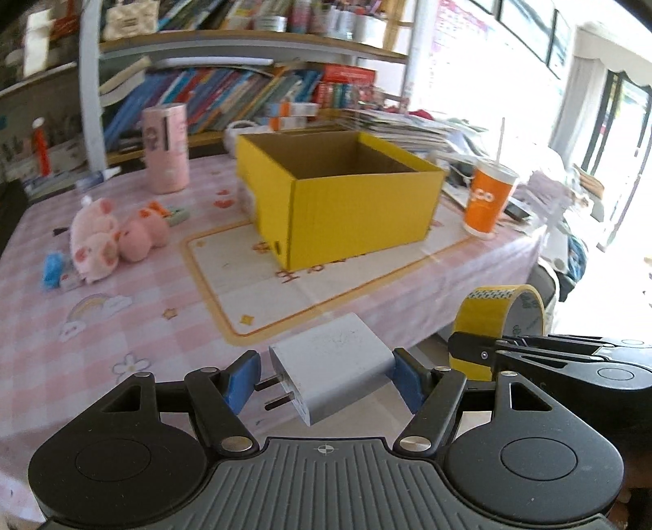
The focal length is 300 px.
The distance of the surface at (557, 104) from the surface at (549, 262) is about 256.7 cm.
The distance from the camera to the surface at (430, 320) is 46.5 cm.
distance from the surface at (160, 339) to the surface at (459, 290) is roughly 43.5 cm
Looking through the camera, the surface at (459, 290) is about 47.0 cm away.
